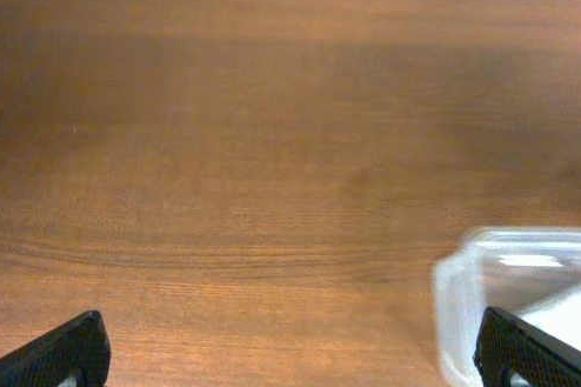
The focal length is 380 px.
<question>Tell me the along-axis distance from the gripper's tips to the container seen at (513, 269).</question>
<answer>approximately 22.5 centimeters</answer>
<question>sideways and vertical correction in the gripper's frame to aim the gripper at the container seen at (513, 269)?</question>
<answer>right 20.8 centimeters, down 15.2 centimeters</answer>
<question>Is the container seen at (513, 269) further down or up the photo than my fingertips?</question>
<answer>up</answer>
